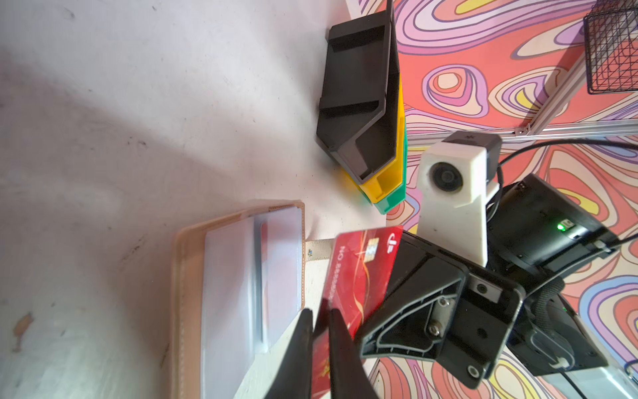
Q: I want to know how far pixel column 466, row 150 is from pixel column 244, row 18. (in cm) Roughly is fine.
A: Roughly 17 centimetres in a straight line.
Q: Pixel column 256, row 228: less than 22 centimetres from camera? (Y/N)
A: Y
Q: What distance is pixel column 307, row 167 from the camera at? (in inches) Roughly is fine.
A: Close to 9 inches.
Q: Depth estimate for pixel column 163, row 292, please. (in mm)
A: Pixel column 163, row 292 sits about 109 millimetres away.
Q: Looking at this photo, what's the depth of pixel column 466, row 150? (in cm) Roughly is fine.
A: Its depth is about 15 centimetres.
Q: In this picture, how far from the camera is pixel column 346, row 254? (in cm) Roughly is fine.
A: 11 centimetres.
